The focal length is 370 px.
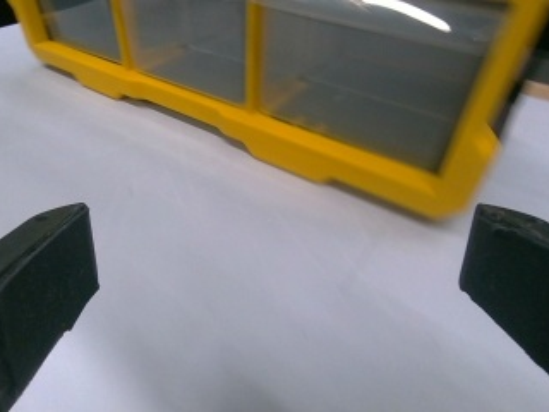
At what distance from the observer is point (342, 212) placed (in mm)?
214

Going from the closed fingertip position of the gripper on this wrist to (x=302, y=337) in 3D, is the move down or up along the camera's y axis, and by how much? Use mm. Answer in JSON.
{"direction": "down", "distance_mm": 48}

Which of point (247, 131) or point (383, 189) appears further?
point (247, 131)

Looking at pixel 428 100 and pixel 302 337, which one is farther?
pixel 428 100

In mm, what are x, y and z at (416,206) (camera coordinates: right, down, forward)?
(73, 0, 199)

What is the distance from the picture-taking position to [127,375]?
0.137 m

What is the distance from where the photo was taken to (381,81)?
7.31 inches

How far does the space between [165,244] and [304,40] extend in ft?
0.419

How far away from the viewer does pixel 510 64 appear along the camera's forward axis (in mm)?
146

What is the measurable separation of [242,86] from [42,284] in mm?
192

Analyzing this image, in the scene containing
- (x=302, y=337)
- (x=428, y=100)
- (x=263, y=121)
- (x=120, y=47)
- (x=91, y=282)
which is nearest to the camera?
(x=91, y=282)

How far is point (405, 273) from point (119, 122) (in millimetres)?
225

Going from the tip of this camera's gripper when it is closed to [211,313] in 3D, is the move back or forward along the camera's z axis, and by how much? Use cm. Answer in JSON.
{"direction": "forward", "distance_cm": 4.8}

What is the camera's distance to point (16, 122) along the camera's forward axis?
26.9 centimetres

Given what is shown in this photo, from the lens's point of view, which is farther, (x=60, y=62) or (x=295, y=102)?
(x=60, y=62)

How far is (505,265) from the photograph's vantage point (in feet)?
0.263

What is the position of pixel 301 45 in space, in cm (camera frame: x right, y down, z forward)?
(1.4, -8.4, 19.7)

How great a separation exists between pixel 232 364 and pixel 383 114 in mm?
140

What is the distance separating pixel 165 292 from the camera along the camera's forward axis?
0.546 ft

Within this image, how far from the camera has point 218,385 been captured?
0.451 feet

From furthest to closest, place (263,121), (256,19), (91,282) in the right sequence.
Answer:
(263,121) → (256,19) → (91,282)

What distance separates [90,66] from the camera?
29.6 centimetres

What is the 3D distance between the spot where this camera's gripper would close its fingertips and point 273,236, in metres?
0.085

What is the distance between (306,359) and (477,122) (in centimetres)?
12.1

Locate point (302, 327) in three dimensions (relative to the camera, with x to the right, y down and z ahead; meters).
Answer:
(0.012, 0.051, 0.158)

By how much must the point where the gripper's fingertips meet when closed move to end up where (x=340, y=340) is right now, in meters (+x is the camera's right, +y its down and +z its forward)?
(0.027, 0.049, 0.042)

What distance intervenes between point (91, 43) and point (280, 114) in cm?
18.7
